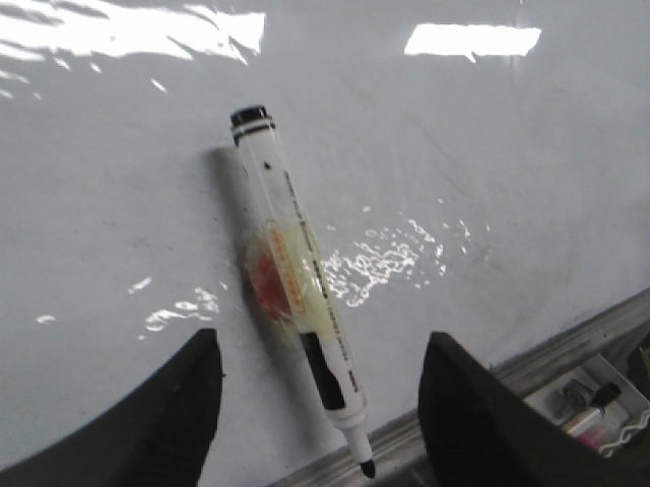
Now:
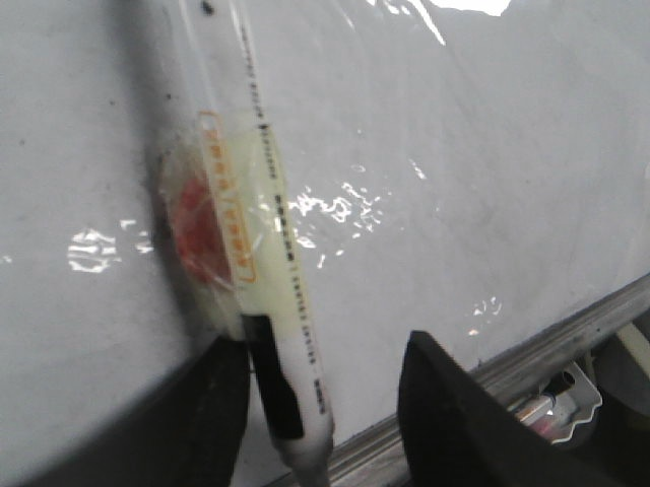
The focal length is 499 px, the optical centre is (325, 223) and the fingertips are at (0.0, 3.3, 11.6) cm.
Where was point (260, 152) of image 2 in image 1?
[302, 237]
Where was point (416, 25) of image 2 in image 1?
[403, 129]
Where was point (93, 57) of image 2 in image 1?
[204, 195]
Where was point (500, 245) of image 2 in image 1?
[496, 275]
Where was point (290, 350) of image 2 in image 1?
[331, 352]
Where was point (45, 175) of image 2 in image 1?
[182, 264]
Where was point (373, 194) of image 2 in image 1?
[384, 249]
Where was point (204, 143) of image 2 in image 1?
[270, 237]
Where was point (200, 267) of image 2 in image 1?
[272, 308]
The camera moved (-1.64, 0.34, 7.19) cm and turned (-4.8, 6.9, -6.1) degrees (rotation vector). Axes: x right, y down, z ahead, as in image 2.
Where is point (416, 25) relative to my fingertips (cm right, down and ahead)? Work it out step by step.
Same point in image 1: (403, 129)
Lens distortion: small
Without the rotation = (403, 129) rotated by (4.8, -6.9, 6.1) degrees = (355, 92)
Shift in y = 92 - 25 = 67 px
Pixels from centre = 92 - 223 = -131 px
Depth = (focal length * move down - pixels from centre * move ahead) / shift = (499 * 0.34 - (-131) * 7.19) / 67 = (169.66 - (-941.89)) / 67 = 1111.55 / 67 = 16.6 cm
Right of the camera = (x - centre x) * depth / focal length = (416 - 325) * 16.6 / 499 = 3.0 cm
Down from the camera = (y - centre y) * depth / focal length = (25 - 223) * 16.6 / 499 = -6.6 cm
Offset = (right, down, depth) - fingertips = (3.0, -6.6, 16.6) - (0.0, 3.3, 11.6) = (3.0, -9.9, 5.0) cm
Would the fingertips close on that exact spot? no
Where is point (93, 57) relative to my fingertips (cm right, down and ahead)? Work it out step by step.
Same point in image 1: (204, 195)
Lens distortion: small
Without the rotation = (204, 195) rotated by (4.8, -6.9, 6.1) degrees = (143, 134)
Shift in y = 134 - 57 = 77 px
Pixels from centre = 134 - 223 = -89 px
Depth = (focal length * move down - pixels from centre * move ahead) / shift = (499 * 0.34 - (-89) * 7.19) / 77 = (169.66 - (-639.91)) / 77 = 809.57 / 77 = 10.5 cm
Right of the camera = (x - centre x) * depth / focal length = (93 - 325) * 10.5 / 499 = -4.9 cm
Down from the camera = (y - centre y) * depth / focal length = (57 - 223) * 10.5 / 499 = -3.5 cm
Offset = (right, down, depth) - fingertips = (-4.9, -3.5, 10.5) - (0.0, 3.3, 11.6) = (-4.9, -6.8, -1.1) cm
Would the fingertips close on that exact spot? no
